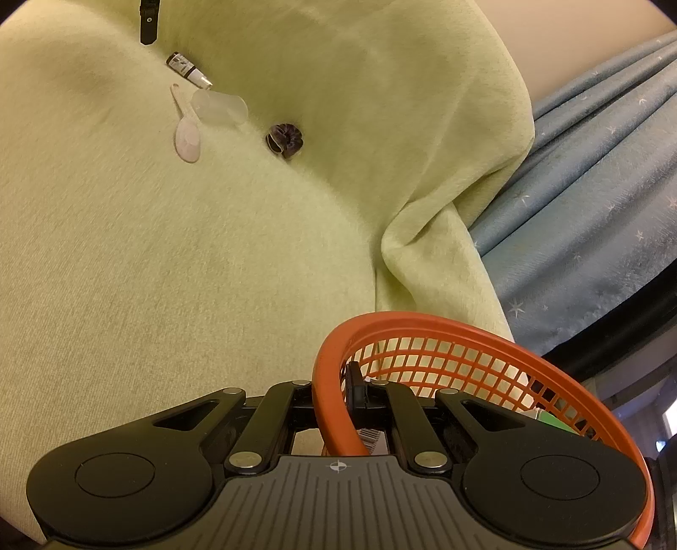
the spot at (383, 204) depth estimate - 576 mm.
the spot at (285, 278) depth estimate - 390 mm.
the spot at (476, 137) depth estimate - 445 mm.
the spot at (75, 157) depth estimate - 212 mm.
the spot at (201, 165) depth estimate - 363 mm.
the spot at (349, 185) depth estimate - 588 mm.
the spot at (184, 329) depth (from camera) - 247 mm.
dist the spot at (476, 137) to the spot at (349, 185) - 258 mm.
